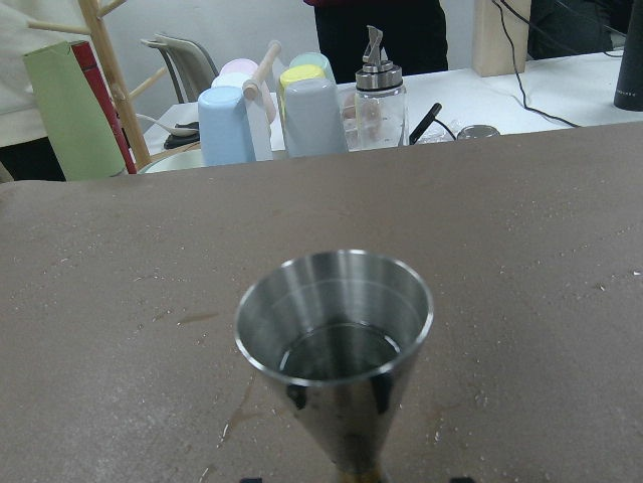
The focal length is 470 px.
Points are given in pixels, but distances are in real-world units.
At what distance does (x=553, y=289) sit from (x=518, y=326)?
4.0cm

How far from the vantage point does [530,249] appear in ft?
1.019

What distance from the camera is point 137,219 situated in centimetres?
41.9

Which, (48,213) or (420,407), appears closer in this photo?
(420,407)

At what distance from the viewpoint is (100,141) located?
0.548 meters

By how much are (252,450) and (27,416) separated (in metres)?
0.127

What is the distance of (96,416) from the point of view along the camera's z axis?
0.783 feet

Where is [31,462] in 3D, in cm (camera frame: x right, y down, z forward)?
(-13.8, 10.3, 22.0)

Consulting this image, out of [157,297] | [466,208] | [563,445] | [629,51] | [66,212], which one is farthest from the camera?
[629,51]

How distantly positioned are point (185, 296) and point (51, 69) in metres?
0.345

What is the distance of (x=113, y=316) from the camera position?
1.004 feet

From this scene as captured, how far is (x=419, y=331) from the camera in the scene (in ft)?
0.368

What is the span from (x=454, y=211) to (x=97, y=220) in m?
0.314

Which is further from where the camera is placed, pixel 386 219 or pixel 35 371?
pixel 386 219

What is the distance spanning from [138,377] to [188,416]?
0.045m

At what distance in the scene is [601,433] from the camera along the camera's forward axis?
0.198m

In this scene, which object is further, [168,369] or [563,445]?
[168,369]

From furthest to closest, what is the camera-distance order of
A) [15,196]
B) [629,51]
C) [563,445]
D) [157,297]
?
[629,51] → [15,196] → [157,297] → [563,445]

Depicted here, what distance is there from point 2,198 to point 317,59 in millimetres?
403

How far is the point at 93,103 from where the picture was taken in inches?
21.07

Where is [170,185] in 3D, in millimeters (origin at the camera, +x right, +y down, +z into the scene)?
(-153, -59, 471)

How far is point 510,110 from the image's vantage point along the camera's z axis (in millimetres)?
832

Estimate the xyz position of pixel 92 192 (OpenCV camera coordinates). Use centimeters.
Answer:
(-23.5, -5.3, 48.0)
